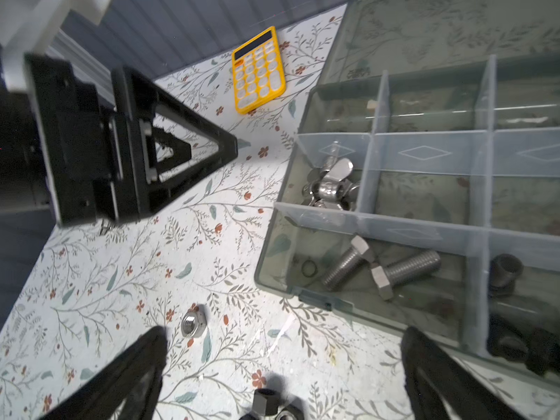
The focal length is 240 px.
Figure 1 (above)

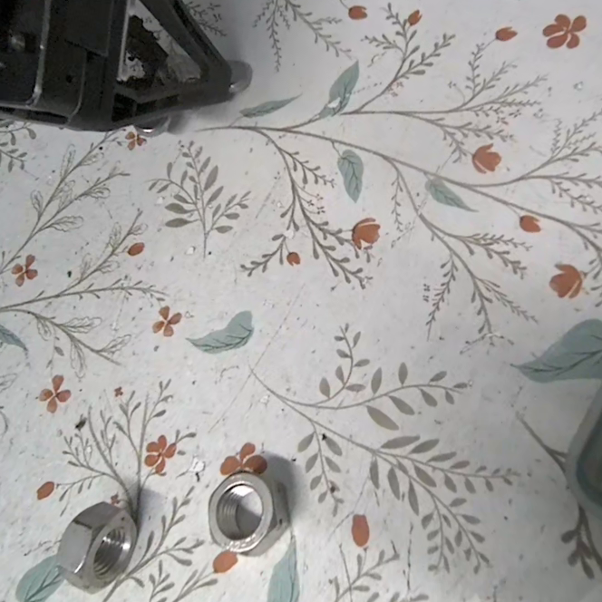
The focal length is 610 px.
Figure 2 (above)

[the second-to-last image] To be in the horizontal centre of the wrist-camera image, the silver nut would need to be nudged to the right.
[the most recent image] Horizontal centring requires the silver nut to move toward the right.
